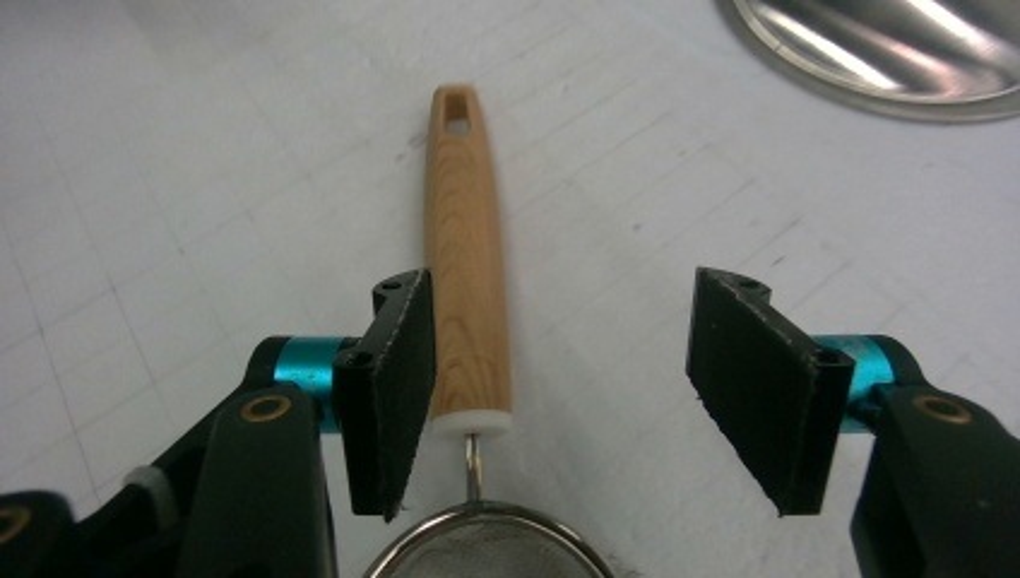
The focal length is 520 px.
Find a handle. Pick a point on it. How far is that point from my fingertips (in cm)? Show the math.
Where the fingertips would meet: pixel (550, 328), depth ≈ 11.2 cm
Handle: pixel (463, 205), depth ≈ 16.3 cm
Forward = object depth − fingertip depth = 16.3 − 11.2 = 5.1 cm
Right of the fingertips ≈ -2.3 cm
Down from the fingertips ≈ -3.4 cm
Total distance = √(forward² + right² + down²) = √(5.1² + (-2.3)² + (-3.4)²) = 6.5 cm
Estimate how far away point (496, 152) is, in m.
0.189
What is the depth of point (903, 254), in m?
0.166
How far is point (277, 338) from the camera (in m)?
0.084
